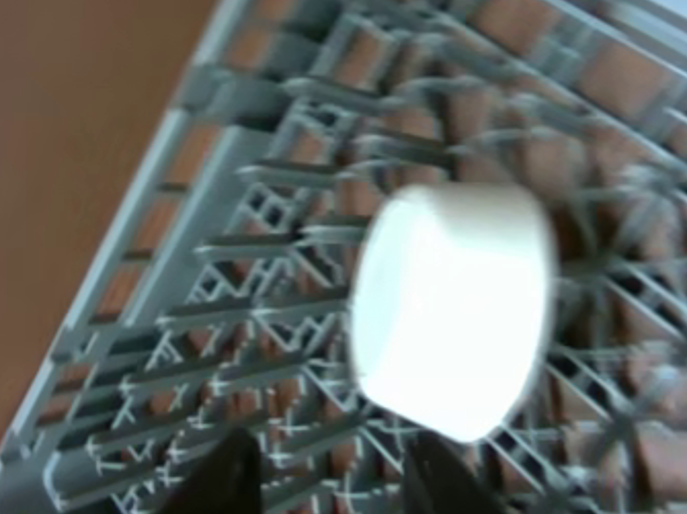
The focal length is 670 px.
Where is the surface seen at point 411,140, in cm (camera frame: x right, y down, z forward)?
(3.4, -5.9, 33.2)

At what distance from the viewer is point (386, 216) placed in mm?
285

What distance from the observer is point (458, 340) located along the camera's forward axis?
27.3 cm

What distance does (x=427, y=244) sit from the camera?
0.275 metres

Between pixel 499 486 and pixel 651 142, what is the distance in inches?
7.72

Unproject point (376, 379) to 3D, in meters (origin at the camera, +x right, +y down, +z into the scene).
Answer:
(0.014, 0.054, 0.298)

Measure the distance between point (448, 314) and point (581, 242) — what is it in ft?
0.345

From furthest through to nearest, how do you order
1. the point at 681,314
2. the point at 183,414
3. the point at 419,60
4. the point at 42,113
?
the point at 183,414
the point at 42,113
the point at 419,60
the point at 681,314

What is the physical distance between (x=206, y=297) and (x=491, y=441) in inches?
8.44

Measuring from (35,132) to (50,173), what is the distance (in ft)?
0.131

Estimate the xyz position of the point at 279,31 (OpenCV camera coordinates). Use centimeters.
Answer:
(-3.5, -12.6, 36.5)

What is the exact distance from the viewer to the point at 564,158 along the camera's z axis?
1.120ft

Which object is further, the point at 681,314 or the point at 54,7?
the point at 54,7

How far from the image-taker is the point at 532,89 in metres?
0.346

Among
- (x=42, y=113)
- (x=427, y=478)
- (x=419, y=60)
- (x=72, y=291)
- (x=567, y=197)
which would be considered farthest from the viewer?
(x=72, y=291)

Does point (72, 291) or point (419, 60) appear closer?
point (419, 60)

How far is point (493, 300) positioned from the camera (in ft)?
0.865

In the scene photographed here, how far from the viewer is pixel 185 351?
0.481 meters

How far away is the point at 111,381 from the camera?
0.485m

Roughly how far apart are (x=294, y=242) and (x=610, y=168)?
18.9 centimetres

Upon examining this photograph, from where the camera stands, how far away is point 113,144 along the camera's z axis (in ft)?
1.516

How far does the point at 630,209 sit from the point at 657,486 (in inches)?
5.23

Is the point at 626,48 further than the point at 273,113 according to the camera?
No
